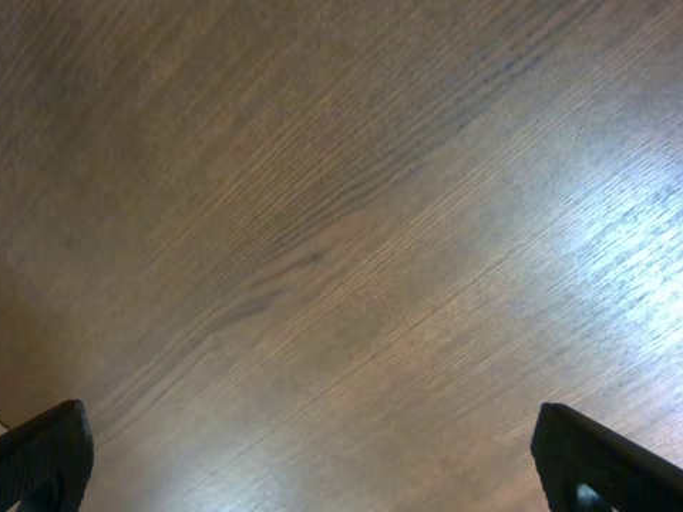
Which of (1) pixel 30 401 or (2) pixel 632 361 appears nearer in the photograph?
(2) pixel 632 361

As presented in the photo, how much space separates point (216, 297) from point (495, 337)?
0.18 metres

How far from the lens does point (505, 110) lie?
0.822ft

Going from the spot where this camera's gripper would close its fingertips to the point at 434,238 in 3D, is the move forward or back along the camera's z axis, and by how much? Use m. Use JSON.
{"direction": "forward", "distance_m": 0.181}

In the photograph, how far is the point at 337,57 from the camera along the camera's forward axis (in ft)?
0.80

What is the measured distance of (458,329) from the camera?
0.30m

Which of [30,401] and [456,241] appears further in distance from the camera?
[30,401]

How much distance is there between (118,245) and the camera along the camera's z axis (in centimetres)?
28.1

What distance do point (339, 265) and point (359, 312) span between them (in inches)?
1.34

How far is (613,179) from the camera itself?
262 mm

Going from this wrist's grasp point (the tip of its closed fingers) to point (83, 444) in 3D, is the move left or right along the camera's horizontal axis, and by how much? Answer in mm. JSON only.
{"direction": "left", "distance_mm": 46}

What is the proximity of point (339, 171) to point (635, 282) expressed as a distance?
0.19m

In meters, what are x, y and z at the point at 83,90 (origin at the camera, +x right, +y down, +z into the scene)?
(-0.145, -0.093, 0.249)

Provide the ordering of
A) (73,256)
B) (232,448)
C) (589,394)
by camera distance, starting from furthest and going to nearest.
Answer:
(232,448)
(589,394)
(73,256)

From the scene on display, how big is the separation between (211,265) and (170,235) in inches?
1.22

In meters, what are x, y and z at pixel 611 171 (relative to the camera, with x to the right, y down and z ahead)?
(0.148, -0.047, 0.261)

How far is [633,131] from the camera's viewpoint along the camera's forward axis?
0.25 meters

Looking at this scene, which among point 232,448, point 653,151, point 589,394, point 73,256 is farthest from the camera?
point 232,448

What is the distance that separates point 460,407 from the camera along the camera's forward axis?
0.32 metres

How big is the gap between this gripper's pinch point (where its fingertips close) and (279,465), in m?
0.27

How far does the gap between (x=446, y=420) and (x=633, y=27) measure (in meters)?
0.25

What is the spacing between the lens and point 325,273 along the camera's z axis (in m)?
0.28

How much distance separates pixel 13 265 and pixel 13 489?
0.28m

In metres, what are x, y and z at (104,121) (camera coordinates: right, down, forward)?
(-0.136, -0.077, 0.255)

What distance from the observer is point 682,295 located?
0.28 meters

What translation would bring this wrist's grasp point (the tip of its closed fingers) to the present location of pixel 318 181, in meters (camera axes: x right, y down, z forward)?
(-0.008, -0.077, 0.170)

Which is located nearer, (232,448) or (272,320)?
(272,320)
